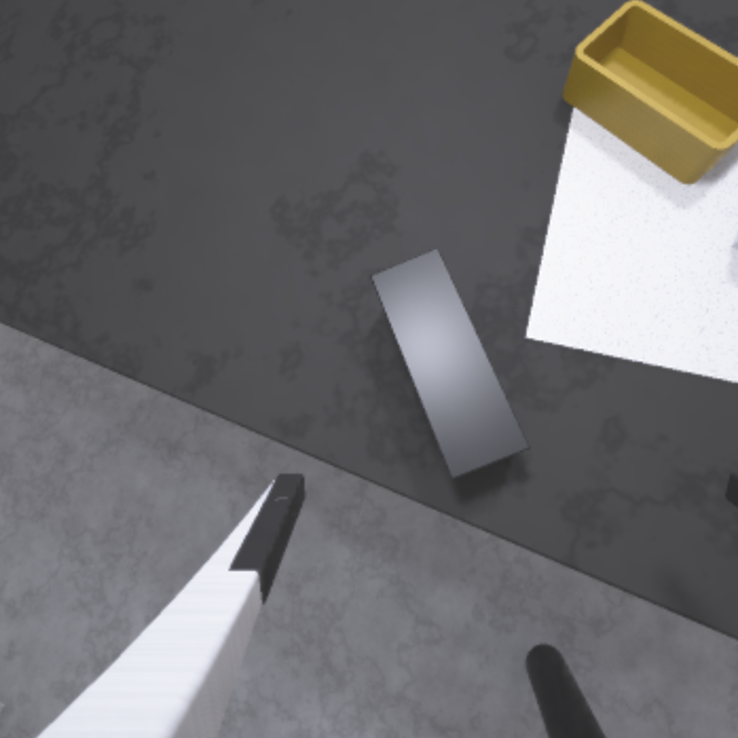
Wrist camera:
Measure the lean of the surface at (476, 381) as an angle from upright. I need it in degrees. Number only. 90
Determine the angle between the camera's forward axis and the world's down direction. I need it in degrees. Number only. 16
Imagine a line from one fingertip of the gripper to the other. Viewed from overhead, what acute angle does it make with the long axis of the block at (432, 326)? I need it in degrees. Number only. 69
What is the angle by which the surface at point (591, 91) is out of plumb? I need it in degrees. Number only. 0
